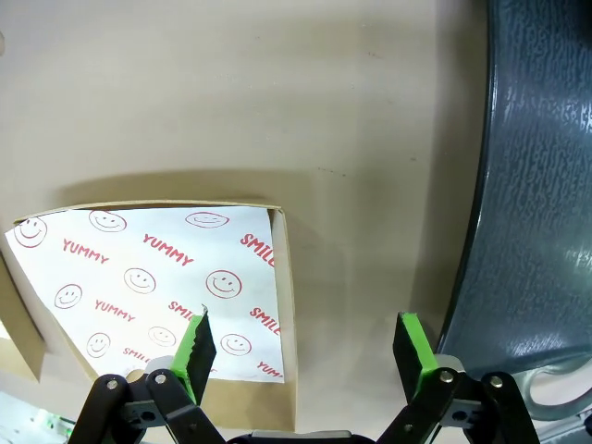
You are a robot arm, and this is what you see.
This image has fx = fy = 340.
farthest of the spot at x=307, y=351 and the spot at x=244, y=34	The spot at x=307, y=351.
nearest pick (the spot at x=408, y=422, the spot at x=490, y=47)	The spot at x=408, y=422.
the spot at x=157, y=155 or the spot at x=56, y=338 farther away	The spot at x=56, y=338.
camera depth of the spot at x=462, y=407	8 cm.
